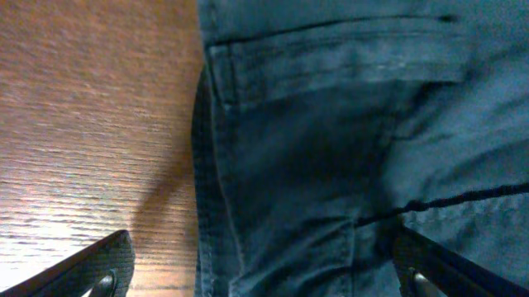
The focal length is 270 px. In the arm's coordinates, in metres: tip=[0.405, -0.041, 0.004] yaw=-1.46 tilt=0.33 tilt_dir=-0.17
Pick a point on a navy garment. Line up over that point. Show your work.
Navy garment: pixel (360, 119)
Going straight down, the gripper lands at: (260, 232)
Offset right in the picture ≈ 0.038 m
Offset up in the picture ≈ 0.044 m
Picture right, in the arm's axes = (cos(yaw), sin(yaw)) = (cos(-1.46), sin(-1.46)) = (0.111, -0.994)
Picture up, in the arm's axes = (-sin(yaw), cos(yaw)) = (0.994, 0.111)
Move = offset right * picture right + offset up * picture up = 0.038 * (0.111, -0.994) + 0.044 * (0.994, 0.111) = (0.048, -0.033) m
Target = tip + move = (0.405, -0.041) + (0.048, -0.033) = (0.453, -0.074) m
Length of the move = sqrt(0.048^2 + (-0.033)^2) = 0.058 m
Lined up to begin with (within 0.02 m)? 0.058 >= 0.02, so no
